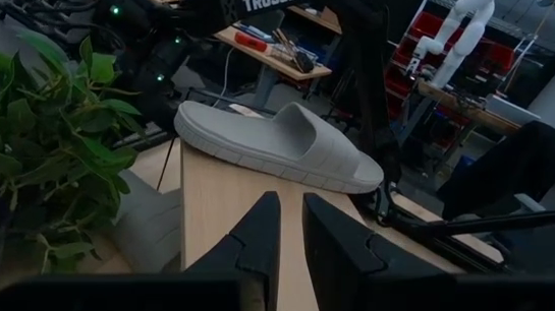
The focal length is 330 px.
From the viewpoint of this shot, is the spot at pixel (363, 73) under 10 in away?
nope
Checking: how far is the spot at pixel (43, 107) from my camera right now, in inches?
around 9.5 in
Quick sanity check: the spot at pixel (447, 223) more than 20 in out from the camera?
yep
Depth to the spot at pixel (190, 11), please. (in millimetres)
around 446 mm
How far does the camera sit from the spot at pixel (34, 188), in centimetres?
around 25.1 cm
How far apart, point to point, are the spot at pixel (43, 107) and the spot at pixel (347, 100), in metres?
around 3.744 m
